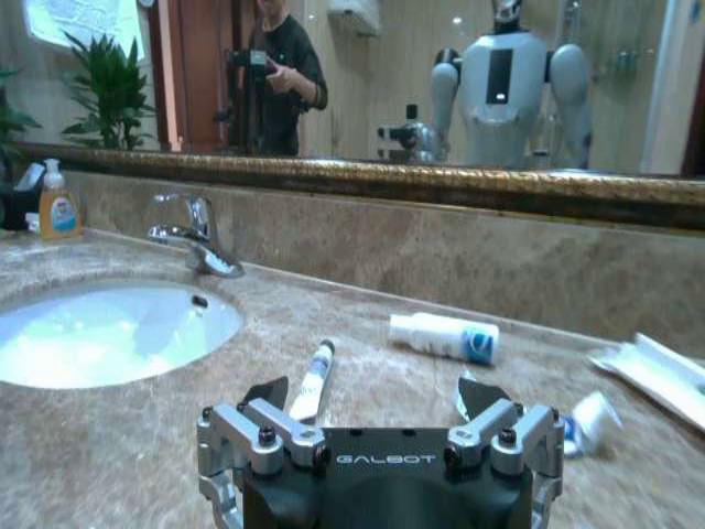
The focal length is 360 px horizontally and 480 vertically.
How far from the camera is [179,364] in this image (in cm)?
50.8

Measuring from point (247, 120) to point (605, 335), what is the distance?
1.57 m

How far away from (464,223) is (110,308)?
662 millimetres

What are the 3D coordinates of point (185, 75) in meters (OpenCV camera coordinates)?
(-1.170, -1.012, 2.456)

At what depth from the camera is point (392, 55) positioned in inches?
108.91

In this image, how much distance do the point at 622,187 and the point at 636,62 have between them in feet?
7.84

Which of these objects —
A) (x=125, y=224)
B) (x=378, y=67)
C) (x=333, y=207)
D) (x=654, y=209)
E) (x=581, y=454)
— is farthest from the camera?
(x=378, y=67)

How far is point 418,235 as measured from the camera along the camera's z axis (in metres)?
0.62

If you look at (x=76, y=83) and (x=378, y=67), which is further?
(x=378, y=67)

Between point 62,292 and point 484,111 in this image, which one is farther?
point 484,111

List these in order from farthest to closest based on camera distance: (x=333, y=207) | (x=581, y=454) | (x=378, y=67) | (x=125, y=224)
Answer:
(x=378, y=67) → (x=125, y=224) → (x=333, y=207) → (x=581, y=454)

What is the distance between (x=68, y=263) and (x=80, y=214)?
0.41 meters

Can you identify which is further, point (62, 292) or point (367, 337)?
point (62, 292)

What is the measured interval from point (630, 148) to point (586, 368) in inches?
95.48

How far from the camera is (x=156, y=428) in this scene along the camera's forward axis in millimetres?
339

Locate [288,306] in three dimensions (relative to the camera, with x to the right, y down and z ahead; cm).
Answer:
(-11.5, 4.5, 61.0)

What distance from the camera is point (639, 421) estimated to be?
36.4 cm

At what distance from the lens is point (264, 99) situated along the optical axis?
5.562 feet

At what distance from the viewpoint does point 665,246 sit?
0.47 meters

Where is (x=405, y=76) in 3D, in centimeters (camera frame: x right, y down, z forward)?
(38.3, -111.6, 273.2)

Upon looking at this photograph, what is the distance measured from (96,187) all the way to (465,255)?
3.527ft

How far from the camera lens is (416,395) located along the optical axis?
1.308 ft

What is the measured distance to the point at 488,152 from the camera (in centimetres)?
123.5
